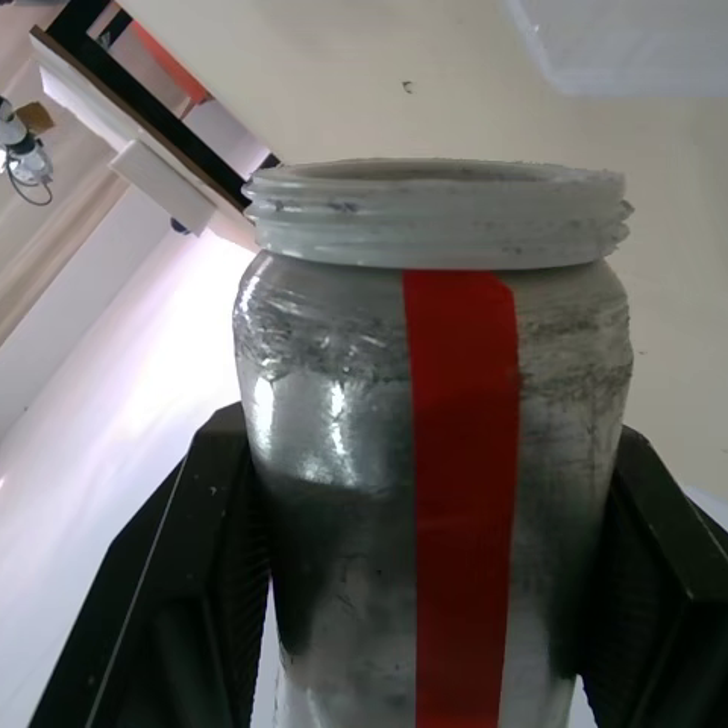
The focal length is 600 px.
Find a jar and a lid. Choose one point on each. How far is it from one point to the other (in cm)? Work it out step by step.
Jar: at (434, 349), depth: about 5.7 cm
Lid: at (379, 213), depth: about 5.9 cm
Gap across the image: about 1.4 cm
Depth gap = 5.9 - 5.7 = 0.2 cm
Straight-line distance = sqrt(gap across the image^2 + depth gap^2) = sqrt(1.4^2 + 0.2^2) = 1.4 cm
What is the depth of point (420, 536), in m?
0.062
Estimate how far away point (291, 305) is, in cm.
6.2
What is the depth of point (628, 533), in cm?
6.5
